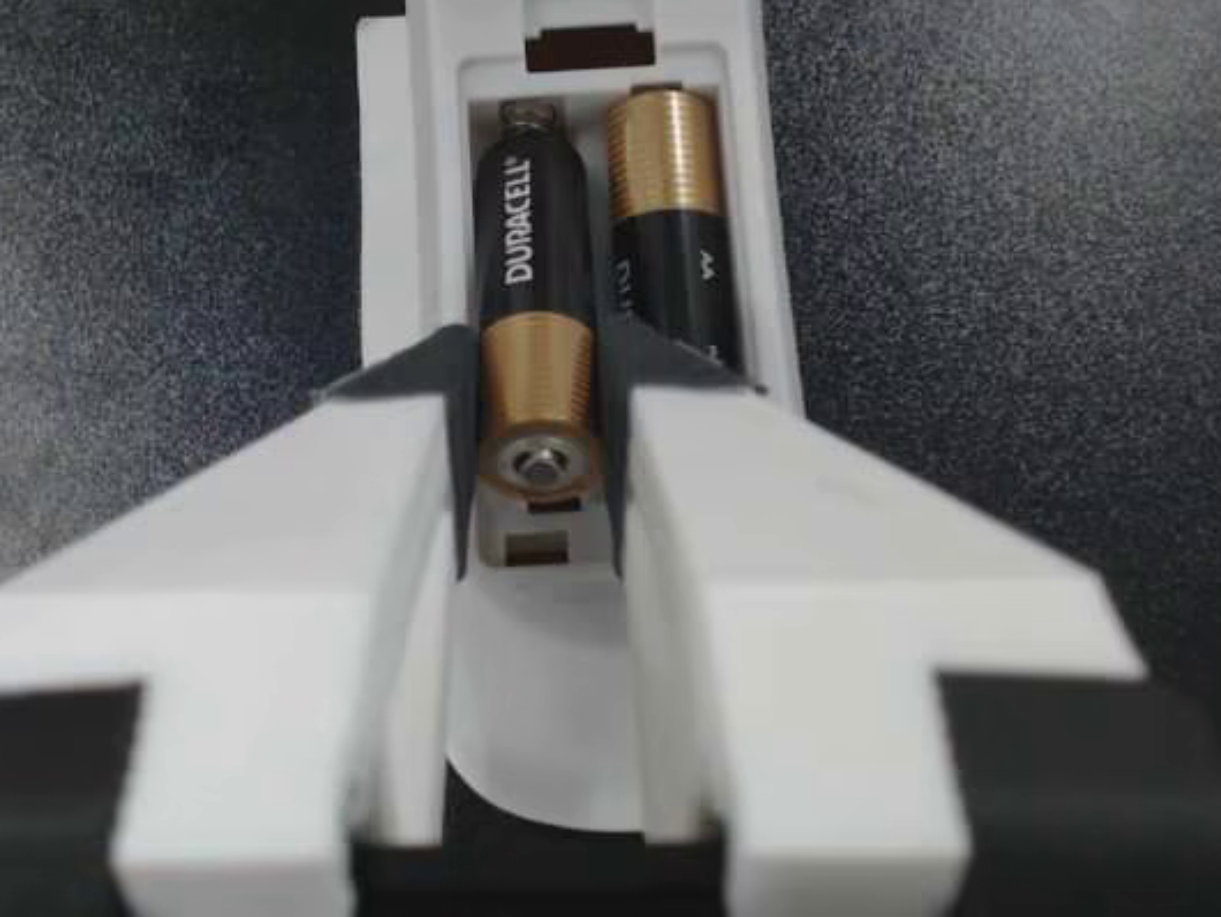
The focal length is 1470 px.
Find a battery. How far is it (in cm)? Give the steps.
Location: (671, 247)
Opposite edges: (613, 236), (725, 224)
Size in pixels = sqrt((725 - 613)**2 + (236 - 224)**2) = 113 px
Actual size ~ 1.3 cm
Depth = focal length * actual size / size in pixels = 1470 * 1.3 / 113 = 16.9 cm
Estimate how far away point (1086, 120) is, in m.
0.20
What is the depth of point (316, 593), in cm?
6.8
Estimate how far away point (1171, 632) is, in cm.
18.2
